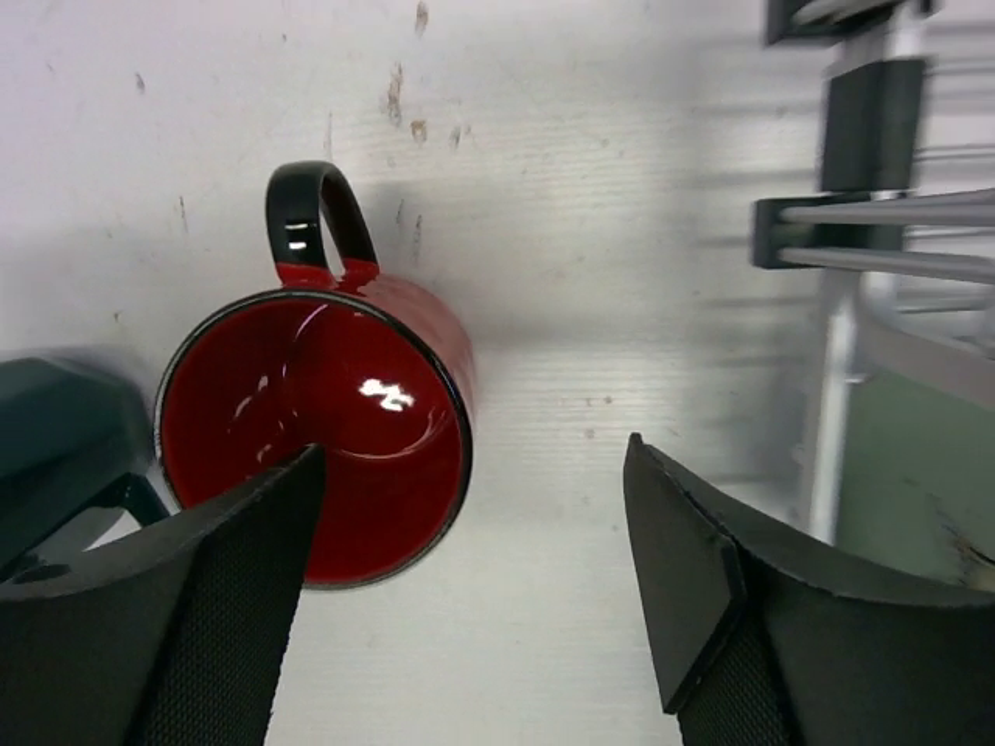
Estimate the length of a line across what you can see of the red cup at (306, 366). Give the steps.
Actual size ≈ 7.7 cm
Endpoints: (213, 315), (471, 456)
Size in pixels = √((471 − 213)² + (456 − 315)²) = 294 px
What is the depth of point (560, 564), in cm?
27.0
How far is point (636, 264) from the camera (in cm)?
23.5
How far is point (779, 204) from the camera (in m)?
0.161
